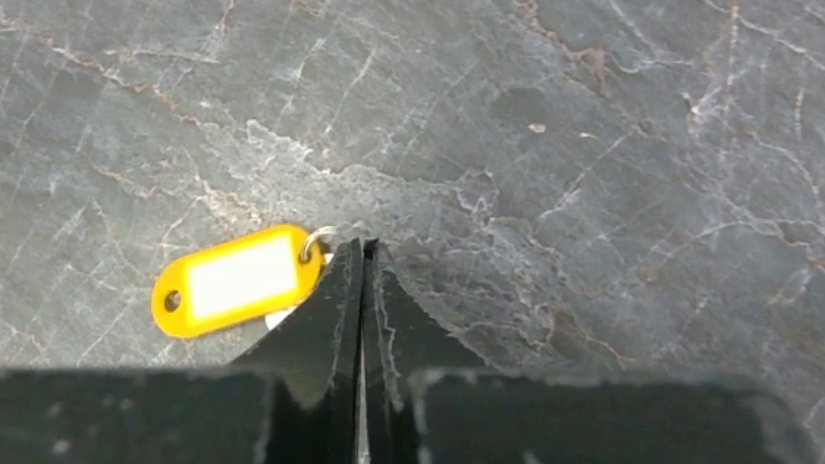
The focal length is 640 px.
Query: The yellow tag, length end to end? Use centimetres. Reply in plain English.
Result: Roughly 4.8cm at its longest.
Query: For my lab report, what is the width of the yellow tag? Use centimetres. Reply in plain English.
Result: I'd estimate 2.0cm.
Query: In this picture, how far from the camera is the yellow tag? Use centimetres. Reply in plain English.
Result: It's roughly 16.3cm from the lens.
